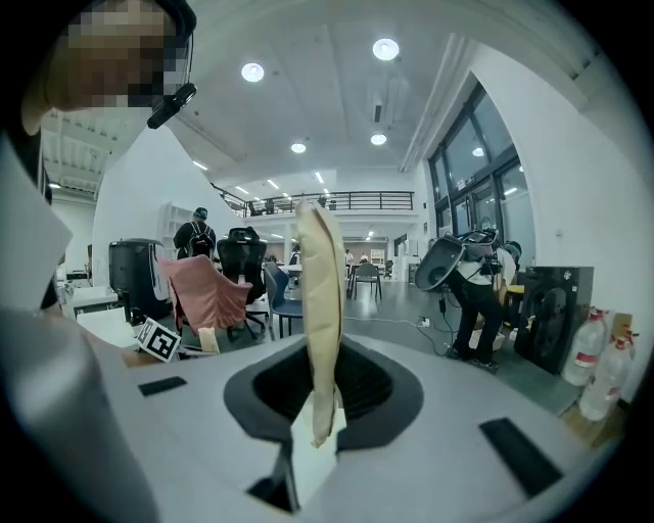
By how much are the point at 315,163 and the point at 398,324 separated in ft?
21.83

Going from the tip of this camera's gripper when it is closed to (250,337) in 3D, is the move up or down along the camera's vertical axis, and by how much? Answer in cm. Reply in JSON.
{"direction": "down", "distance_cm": 79.3}

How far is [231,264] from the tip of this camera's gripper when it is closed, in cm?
172.2

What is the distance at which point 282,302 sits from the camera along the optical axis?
1.40 metres

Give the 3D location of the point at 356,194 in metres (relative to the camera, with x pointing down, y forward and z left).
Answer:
(-2.569, 5.821, -1.174)

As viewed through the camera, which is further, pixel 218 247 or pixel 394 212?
pixel 394 212

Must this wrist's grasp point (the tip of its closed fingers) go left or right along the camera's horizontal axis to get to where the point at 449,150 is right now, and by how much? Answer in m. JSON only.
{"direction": "right", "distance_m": 3.465}

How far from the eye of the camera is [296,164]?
6.11m

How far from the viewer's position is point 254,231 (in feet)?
5.23

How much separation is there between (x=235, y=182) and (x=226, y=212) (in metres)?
4.17

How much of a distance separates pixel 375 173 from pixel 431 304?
17.812 ft

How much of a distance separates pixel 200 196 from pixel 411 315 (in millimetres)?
4999

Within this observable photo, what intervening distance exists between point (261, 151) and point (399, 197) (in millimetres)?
5987

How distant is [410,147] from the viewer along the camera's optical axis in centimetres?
406.8

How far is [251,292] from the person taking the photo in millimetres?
1534

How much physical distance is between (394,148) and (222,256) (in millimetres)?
6507

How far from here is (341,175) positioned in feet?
19.63

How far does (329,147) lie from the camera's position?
17.463ft

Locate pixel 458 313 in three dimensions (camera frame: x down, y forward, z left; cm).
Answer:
(86.7, 194.7, -210.4)

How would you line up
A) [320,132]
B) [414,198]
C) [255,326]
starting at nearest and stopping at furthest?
[255,326]
[320,132]
[414,198]

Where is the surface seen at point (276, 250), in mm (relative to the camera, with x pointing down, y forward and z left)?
(-356, 6524, 2189)

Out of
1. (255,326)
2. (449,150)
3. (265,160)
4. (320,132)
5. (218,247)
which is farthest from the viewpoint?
(265,160)

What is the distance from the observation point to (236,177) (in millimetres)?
6570

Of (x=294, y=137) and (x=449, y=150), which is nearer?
(x=449, y=150)

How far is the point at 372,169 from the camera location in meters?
5.76

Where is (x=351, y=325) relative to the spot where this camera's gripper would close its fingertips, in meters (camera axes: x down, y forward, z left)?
(0.801, 1.768, -0.320)

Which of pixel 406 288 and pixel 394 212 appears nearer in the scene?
pixel 406 288
